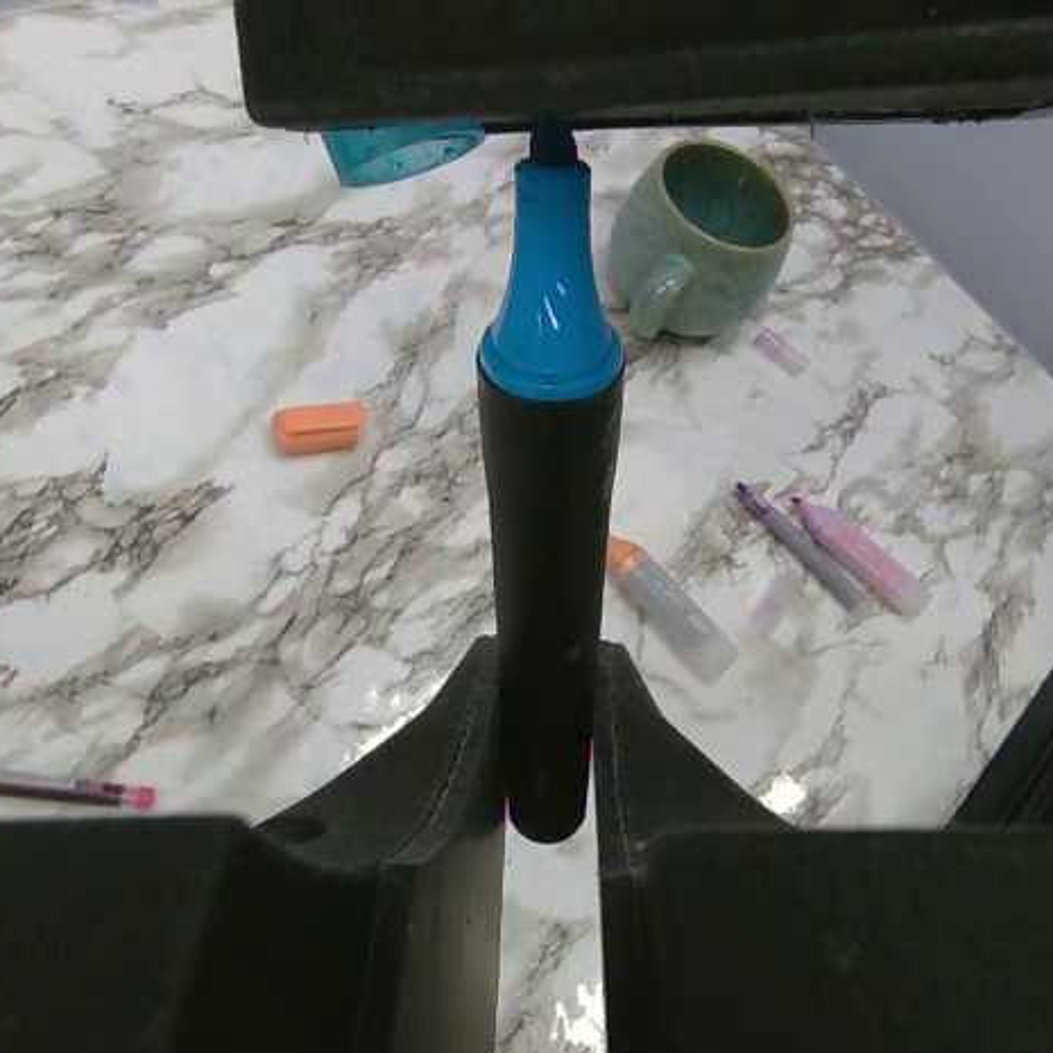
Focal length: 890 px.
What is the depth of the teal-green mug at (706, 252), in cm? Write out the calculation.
Physical size ≈ 9.9 cm
Edge pixels: (624, 206), (768, 288)
Size in the image = √((768 − 624)² + (288 − 206)²) = 166 px
Distance from the camera = focal length × physical size / size in the image = 890 × 9.9 / 166 = 53.1 cm
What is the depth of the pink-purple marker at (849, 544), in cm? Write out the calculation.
Physical size ≈ 10.2 cm
Edge pixels: (795, 497), (923, 609)
Size in the image = √((923 − 795)² + (609 − 497)²) = 170 px
Distance from the camera = focal length × physical size / size in the image = 890 × 10.2 / 170 = 53.4 cm
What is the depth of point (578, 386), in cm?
9.3
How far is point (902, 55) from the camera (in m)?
0.065
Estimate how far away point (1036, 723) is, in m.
0.538
